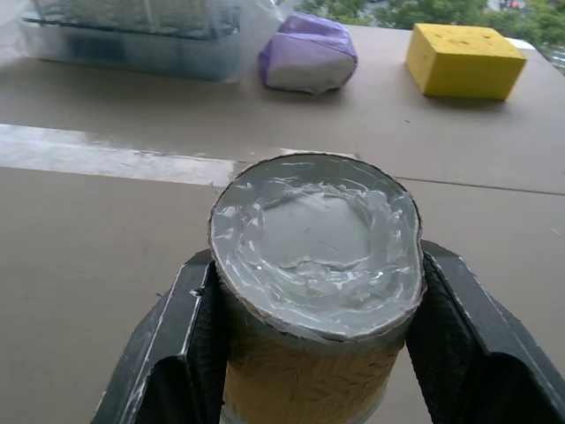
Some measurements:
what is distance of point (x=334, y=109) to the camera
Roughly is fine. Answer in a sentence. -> Point (x=334, y=109) sits about 35 cm away.
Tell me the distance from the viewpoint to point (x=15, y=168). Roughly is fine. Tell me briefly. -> 26 cm or so.
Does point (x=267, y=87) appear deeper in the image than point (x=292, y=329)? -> Yes.
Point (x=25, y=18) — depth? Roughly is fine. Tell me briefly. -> 35 cm from the camera.
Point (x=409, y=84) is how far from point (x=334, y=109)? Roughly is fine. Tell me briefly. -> Estimated: 12 cm.
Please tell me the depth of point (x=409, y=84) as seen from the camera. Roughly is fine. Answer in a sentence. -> I'd estimate 40 cm.
